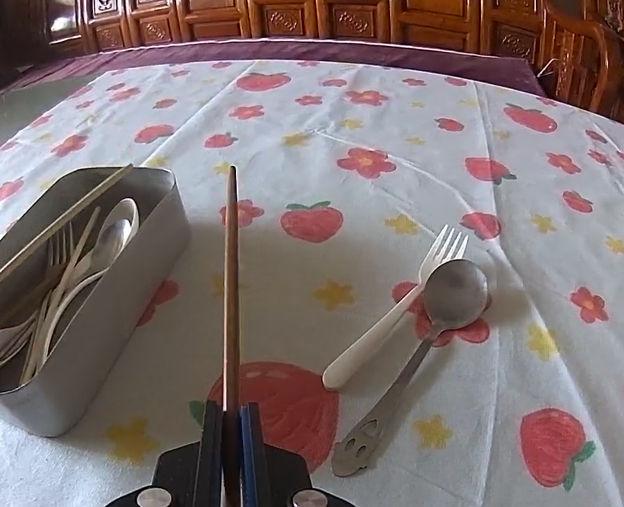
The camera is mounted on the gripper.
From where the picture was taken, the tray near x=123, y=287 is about 9.7 inches away.
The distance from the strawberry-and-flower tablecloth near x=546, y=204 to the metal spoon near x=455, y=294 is 7.1 inches.
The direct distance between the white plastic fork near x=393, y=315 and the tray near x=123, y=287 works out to 6.7 inches.
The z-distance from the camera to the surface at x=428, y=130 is 18.4 inches.
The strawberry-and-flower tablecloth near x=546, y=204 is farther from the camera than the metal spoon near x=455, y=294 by 3.8 inches.
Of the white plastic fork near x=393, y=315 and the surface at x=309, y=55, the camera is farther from the surface at x=309, y=55.
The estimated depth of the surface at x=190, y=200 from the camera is 14.7 inches.
